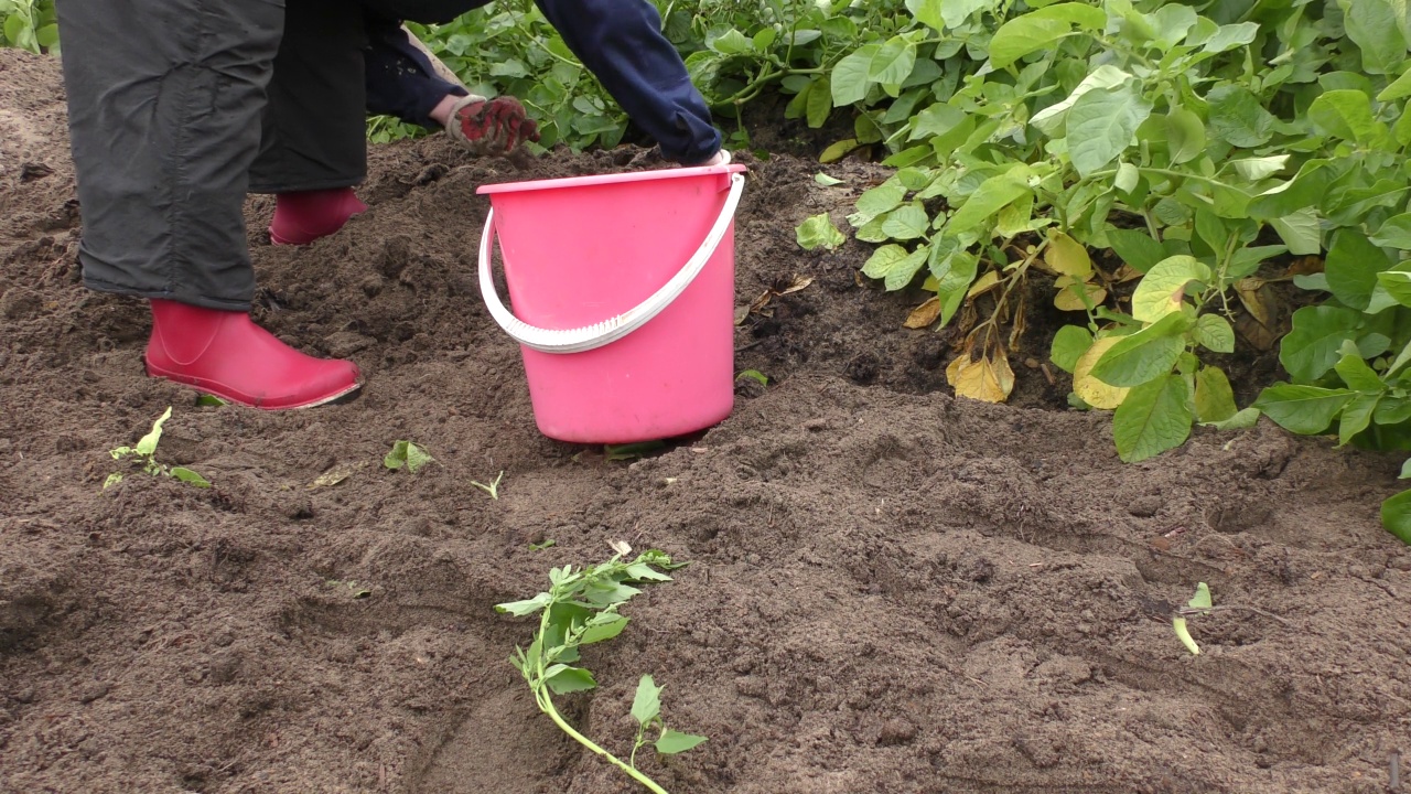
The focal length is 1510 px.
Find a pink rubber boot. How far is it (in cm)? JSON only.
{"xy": [241, 360], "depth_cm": 170.2}
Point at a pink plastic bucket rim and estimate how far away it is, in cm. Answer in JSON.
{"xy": [609, 180], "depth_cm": 144.9}
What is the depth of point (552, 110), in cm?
245.4
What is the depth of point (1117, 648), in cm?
117.7
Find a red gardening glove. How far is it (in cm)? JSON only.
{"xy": [492, 125], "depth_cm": 221.2}
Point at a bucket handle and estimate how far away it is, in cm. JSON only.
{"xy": [613, 322], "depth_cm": 149.0}
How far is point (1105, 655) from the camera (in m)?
1.18
